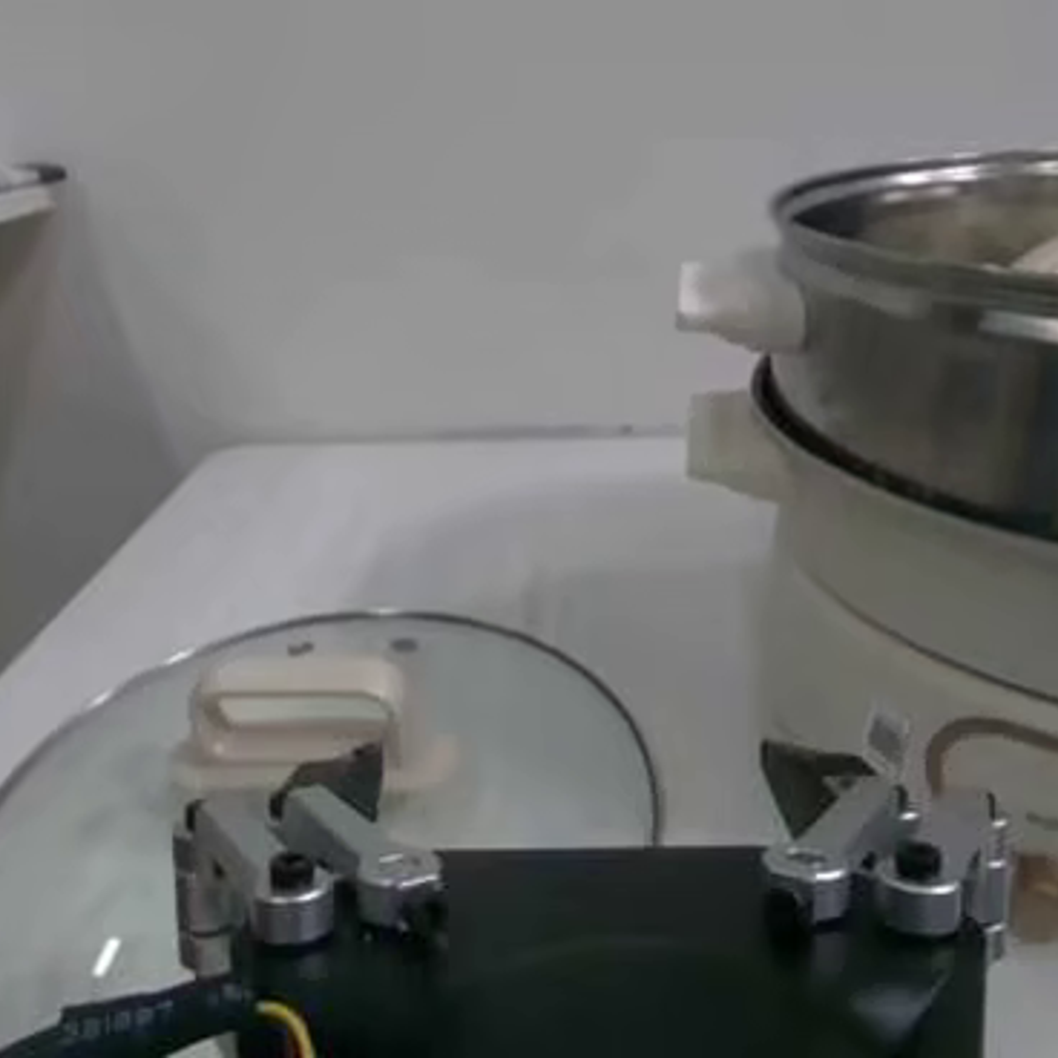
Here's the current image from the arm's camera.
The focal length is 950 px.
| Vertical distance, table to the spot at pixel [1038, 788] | 0.063 metres. |
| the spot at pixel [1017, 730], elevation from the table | 0.081 metres. |
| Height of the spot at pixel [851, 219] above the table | 0.203 metres. |
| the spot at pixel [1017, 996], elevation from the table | 0.000 metres. |
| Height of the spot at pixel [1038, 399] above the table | 0.192 metres. |
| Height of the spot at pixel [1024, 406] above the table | 0.189 metres. |
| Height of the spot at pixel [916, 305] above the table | 0.210 metres. |
